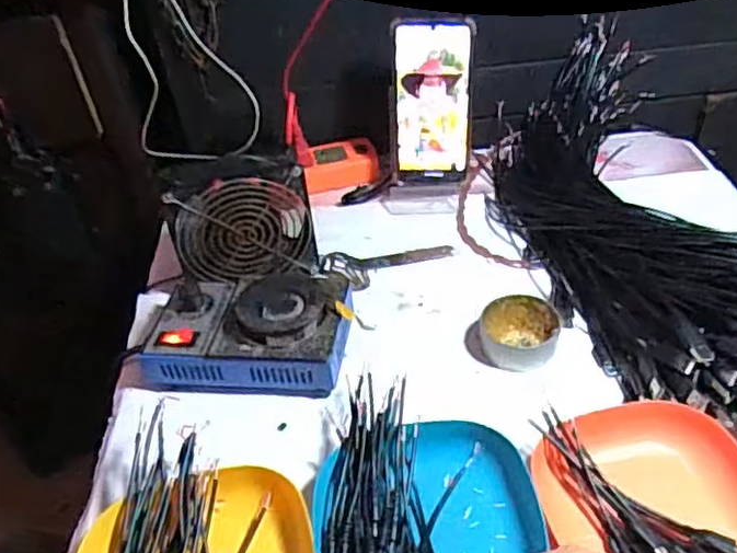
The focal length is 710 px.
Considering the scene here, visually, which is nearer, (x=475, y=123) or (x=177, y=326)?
(x=177, y=326)

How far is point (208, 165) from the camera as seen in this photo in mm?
611

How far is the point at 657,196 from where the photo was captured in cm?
71.7

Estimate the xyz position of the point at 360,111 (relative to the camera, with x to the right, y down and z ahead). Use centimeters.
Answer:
(-0.8, -17.9, 78.0)

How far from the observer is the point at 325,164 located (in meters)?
0.778

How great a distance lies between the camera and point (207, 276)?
63.8 centimetres

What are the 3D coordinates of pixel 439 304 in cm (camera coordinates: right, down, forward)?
(6.3, 2.5, 62.4)

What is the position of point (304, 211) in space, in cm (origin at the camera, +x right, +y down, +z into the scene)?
(-5.5, -5.7, 63.9)

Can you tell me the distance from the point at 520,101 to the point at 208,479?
528 millimetres

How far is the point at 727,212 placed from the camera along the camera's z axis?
2.250 feet

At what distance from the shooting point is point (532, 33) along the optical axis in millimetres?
754

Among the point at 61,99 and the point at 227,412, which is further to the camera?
the point at 61,99

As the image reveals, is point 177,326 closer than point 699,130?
Yes

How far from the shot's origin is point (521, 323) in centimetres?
58.1

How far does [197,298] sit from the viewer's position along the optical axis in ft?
1.931

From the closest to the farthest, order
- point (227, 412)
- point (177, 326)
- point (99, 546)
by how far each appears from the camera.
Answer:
point (99, 546) → point (227, 412) → point (177, 326)

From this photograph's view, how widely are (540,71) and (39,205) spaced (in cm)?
57.1

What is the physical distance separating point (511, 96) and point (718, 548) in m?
0.520

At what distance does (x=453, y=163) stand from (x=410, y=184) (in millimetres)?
50

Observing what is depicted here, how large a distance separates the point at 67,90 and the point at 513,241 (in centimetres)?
47.6

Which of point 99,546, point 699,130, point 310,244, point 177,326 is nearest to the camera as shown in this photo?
point 99,546

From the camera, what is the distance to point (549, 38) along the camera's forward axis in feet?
2.470

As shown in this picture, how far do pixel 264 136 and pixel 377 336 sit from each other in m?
0.285
